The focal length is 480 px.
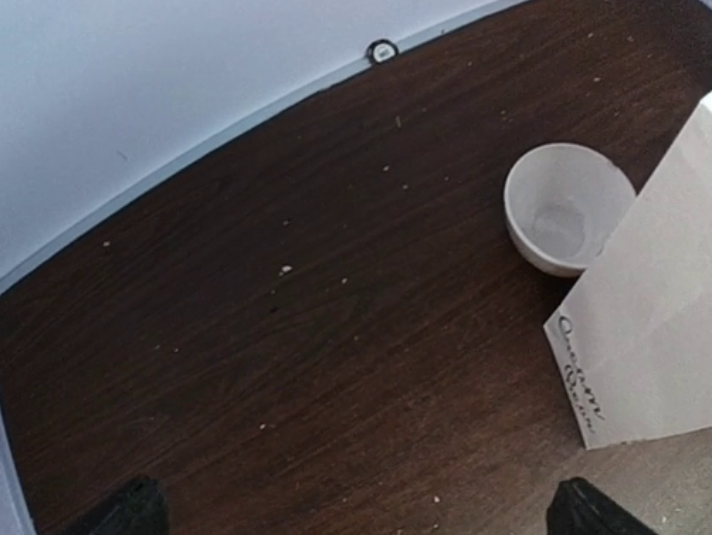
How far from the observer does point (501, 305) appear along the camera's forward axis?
391mm

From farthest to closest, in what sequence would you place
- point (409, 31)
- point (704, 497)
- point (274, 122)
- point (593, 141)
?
point (409, 31)
point (274, 122)
point (593, 141)
point (704, 497)

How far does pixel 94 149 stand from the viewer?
44.6 cm

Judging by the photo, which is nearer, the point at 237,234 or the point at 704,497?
the point at 704,497

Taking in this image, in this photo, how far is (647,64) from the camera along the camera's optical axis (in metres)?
0.483

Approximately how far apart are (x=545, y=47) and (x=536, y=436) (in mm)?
442

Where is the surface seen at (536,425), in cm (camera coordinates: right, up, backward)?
(14.4, -12.5, -34.8)

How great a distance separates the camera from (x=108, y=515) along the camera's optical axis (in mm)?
72

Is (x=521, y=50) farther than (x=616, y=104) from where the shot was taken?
Yes

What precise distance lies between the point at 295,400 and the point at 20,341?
33.0 centimetres

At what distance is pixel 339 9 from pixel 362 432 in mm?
429

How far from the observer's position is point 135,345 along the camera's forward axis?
1.374 ft

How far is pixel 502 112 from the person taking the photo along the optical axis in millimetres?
473

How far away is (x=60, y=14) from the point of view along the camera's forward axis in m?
0.315

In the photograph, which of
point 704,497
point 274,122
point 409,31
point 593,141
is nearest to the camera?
point 704,497

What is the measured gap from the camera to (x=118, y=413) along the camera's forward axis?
0.393 metres

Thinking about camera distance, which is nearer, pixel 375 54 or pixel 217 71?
pixel 217 71

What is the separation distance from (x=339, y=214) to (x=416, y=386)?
174 millimetres

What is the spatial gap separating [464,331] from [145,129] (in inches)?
15.08

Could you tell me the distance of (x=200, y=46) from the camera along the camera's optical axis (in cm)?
42.4

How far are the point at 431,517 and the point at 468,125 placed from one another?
0.372m

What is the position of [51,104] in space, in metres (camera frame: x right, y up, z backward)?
(-0.291, 0.155, -0.375)

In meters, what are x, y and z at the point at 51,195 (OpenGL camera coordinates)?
(-0.338, 0.080, -0.453)
